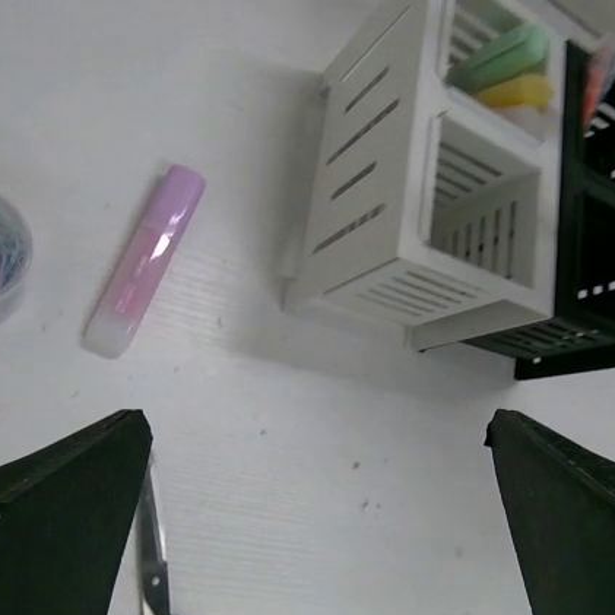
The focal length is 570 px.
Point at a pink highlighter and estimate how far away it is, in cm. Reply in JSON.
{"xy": [121, 307], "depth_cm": 31.4}
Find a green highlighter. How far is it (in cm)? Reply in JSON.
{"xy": [517, 51], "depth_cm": 35.4}
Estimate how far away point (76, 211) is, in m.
0.321
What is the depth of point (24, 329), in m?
0.300
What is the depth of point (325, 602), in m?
0.362
